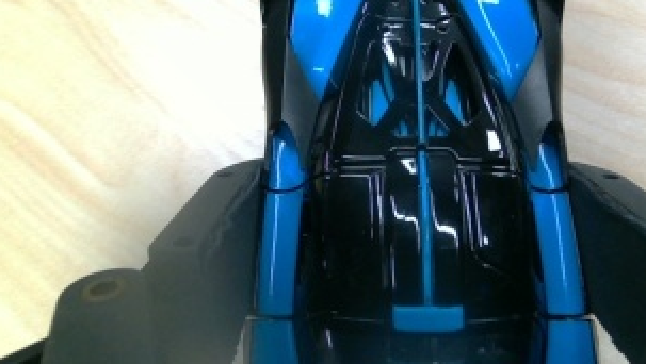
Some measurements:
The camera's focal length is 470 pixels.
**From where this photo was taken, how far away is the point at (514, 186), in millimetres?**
79 millimetres

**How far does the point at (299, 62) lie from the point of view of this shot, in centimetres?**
8.7 centimetres

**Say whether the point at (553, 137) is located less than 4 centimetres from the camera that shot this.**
No

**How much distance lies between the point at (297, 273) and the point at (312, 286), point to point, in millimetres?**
3 millimetres

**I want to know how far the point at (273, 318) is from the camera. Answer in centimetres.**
7.9 centimetres

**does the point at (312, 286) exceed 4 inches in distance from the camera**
No

